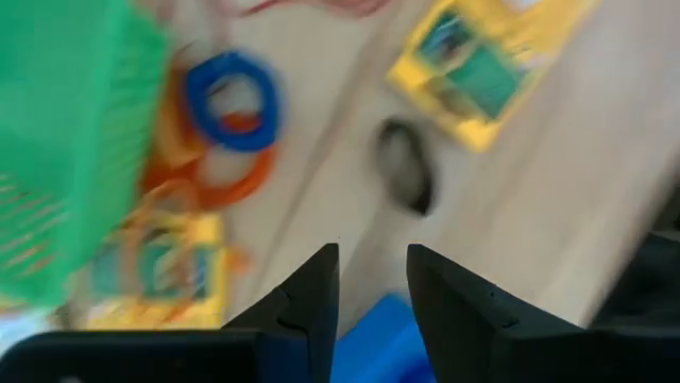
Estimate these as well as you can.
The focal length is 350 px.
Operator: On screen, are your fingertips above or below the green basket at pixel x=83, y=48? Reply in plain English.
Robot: In the camera image, the fingertips are below the green basket at pixel x=83, y=48.
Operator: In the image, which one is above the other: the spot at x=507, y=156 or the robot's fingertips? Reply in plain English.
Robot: In the image, the spot at x=507, y=156 is above the robot's fingertips.
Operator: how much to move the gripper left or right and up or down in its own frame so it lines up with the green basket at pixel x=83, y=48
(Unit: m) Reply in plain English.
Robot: To line the gripper up with the green basket at pixel x=83, y=48 in its own frame, it should move 0.129 meters left and 0.065 meters up.
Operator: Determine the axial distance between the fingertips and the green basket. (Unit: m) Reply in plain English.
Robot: The approach-axis offset between the TCP and the green basket is 0.072 meters.
